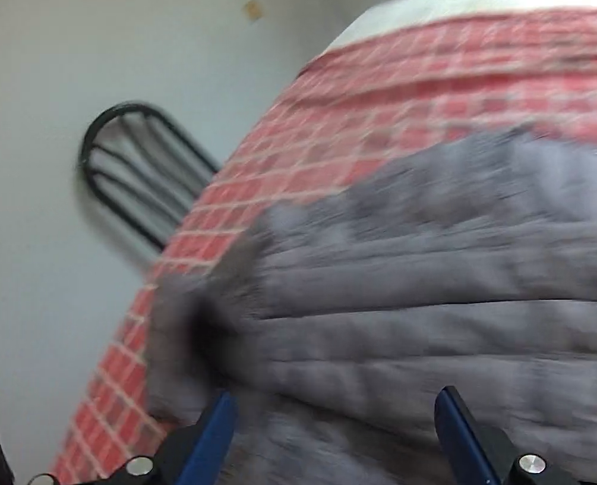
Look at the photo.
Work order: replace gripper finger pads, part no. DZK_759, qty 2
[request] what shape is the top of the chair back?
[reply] rounded, curved arch
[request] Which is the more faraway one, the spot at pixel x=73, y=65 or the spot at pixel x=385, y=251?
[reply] The spot at pixel x=73, y=65.
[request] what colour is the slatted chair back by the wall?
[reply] black
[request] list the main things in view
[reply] grey quilted garment or fabric, checked cloth, chair, wall, gripper fingers
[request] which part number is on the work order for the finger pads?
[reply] DZK_759
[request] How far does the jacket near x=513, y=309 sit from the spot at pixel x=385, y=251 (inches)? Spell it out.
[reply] Four inches.
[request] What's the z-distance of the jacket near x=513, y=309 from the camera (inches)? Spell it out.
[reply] Six inches.
